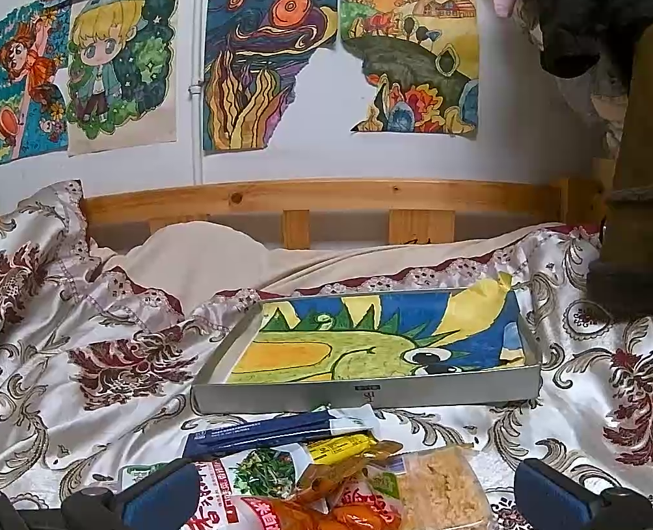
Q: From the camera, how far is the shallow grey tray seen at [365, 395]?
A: 43.5 cm.
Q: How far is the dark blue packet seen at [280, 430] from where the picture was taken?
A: 38.5 cm.
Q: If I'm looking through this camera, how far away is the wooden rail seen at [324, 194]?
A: 84.4 cm.
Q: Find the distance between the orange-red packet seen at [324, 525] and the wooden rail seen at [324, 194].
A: 63.2 cm.
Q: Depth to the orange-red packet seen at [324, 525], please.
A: 28.2 cm.
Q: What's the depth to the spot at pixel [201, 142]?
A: 89.6 cm.
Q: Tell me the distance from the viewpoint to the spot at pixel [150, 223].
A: 87.4 cm.
